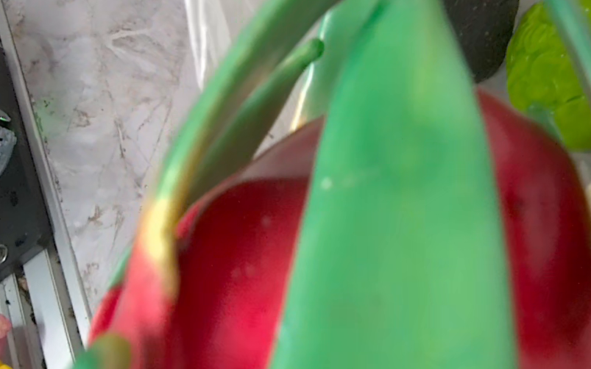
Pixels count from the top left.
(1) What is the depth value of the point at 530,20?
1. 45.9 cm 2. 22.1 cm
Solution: 2
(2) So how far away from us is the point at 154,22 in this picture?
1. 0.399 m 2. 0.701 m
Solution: 1
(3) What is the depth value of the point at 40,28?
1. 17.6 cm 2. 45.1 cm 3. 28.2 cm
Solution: 2
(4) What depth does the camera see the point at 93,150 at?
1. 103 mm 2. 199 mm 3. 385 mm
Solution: 3
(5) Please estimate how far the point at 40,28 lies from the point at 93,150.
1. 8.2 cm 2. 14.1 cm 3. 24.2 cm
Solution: 2
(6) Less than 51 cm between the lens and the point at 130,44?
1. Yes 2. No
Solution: 1
